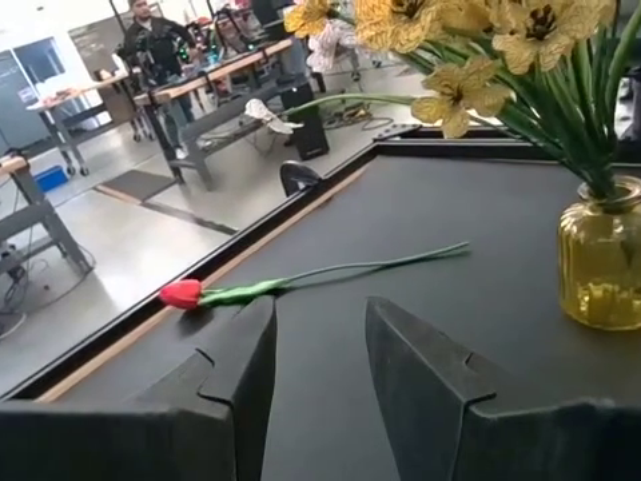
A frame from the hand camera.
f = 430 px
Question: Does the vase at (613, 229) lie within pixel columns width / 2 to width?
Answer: yes

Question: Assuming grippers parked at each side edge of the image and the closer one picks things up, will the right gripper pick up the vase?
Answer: yes

